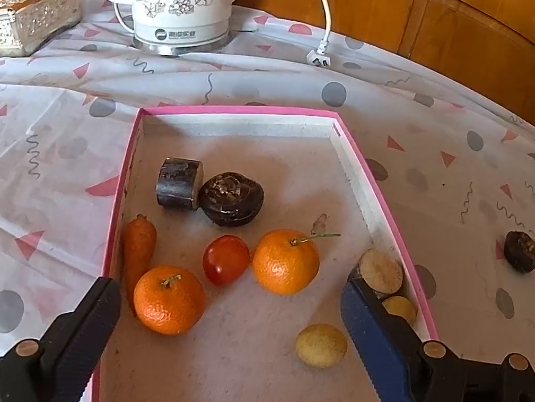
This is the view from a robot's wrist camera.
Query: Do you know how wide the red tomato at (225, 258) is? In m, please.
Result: about 0.030 metres
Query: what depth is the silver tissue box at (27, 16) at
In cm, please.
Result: about 40.5 centimetres
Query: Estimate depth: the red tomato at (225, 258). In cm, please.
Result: about 19.0 centimetres
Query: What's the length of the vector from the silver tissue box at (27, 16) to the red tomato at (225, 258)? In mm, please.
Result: about 514 millimetres
